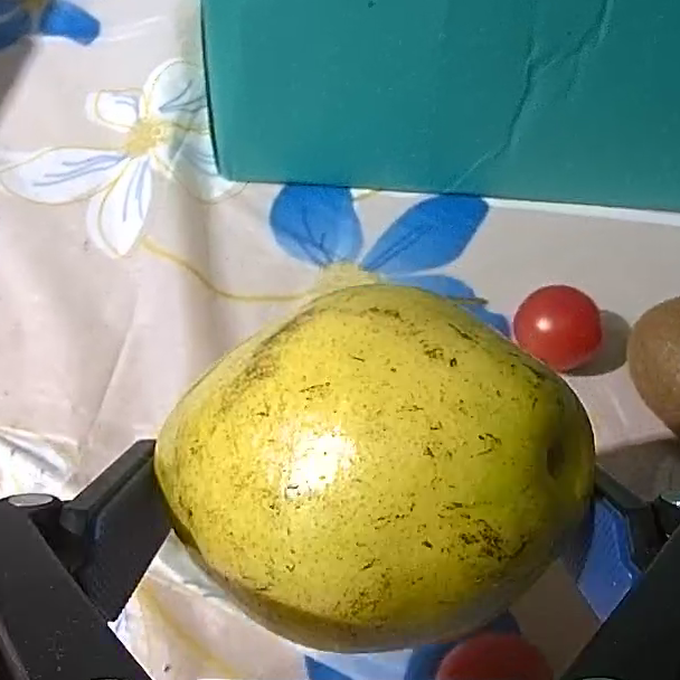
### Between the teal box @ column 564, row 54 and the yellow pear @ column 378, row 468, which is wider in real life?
The teal box

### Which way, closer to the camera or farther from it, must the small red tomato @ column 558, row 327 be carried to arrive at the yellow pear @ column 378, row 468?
Closer

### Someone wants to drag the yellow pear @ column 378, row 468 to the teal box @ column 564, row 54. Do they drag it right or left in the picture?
Right

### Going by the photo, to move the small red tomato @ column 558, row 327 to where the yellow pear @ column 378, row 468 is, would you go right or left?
Left

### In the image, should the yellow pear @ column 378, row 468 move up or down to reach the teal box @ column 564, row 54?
Up

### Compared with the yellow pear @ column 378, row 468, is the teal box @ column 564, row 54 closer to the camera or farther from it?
Farther

